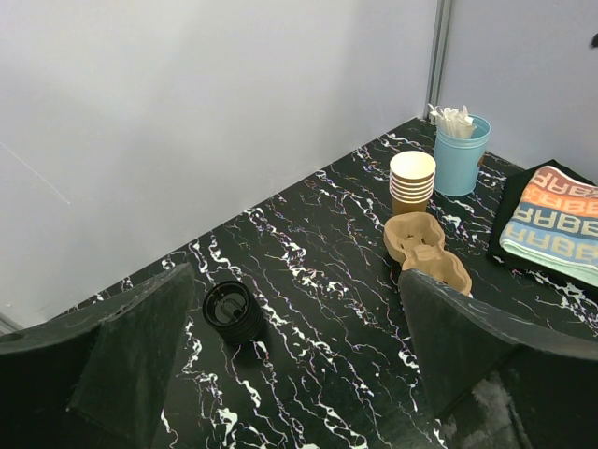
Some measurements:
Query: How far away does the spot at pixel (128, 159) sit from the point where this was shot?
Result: 26.6 in or so.
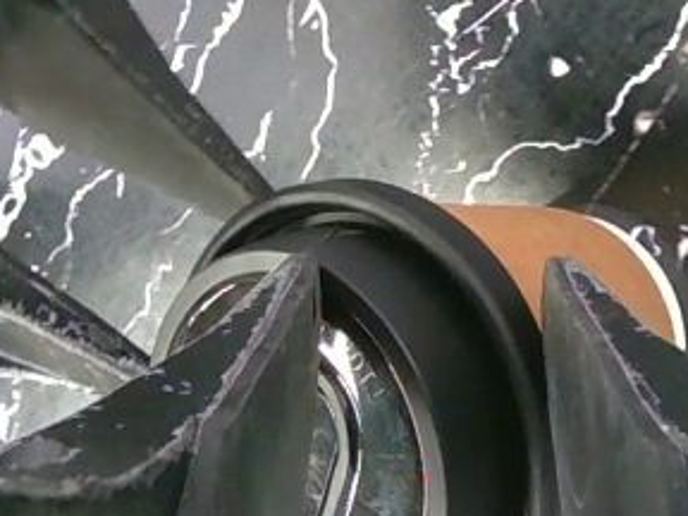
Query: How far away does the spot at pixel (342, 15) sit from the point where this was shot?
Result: 10.9 in or so.
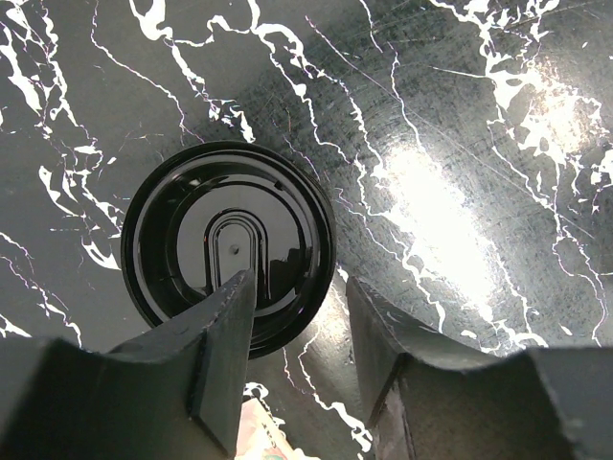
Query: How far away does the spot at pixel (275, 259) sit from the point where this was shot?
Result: 6.4 in or so.
